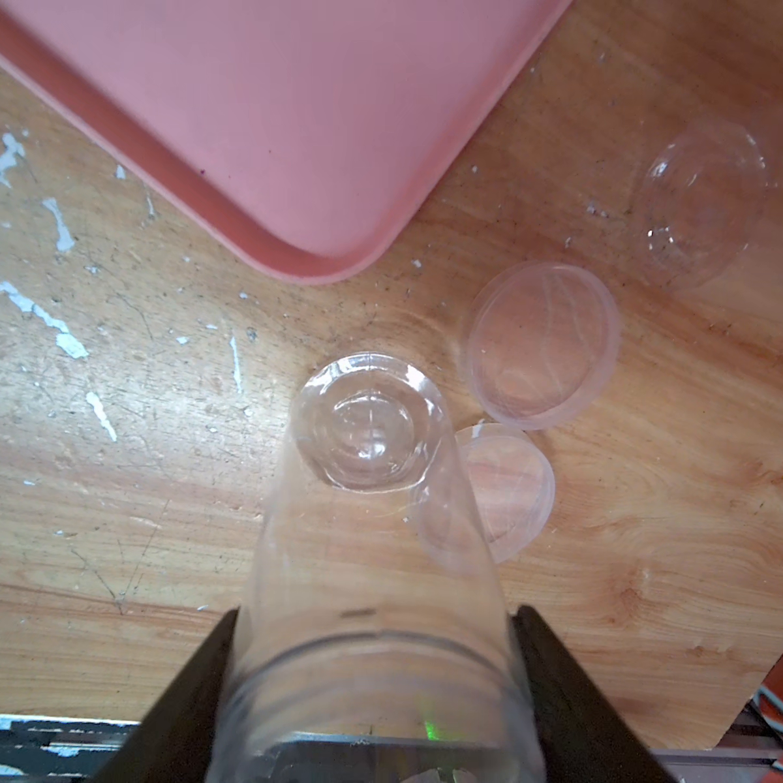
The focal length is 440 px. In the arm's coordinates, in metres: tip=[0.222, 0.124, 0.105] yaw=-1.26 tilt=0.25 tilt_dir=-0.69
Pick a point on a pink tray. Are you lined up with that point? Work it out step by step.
Pink tray: pixel (293, 115)
Going straight down, the gripper lands at: (339, 436)
Offset right in the image ≈ -0.013 m
Offset up in the image ≈ 0.108 m
Image right, in the arm's axes = (cos(yaw), sin(yaw)) = (cos(-1.26), sin(-1.26)) = (0.306, -0.952)
Image up, in the arm's axes = (-sin(yaw), cos(yaw)) = (0.952, 0.306)
Move = offset right × image right + offset up × image up = -0.013 × (0.306, -0.952) + 0.108 × (0.952, 0.306) = (0.099, 0.045) m
Target = tip + move = (0.222, 0.124) + (0.099, 0.045) = (0.321, 0.169) m
Length of the move = √(0.099² + 0.045²) = 0.109 m
Lined up (within 0.02 m)? 0.109 ≥ 0.02, so no
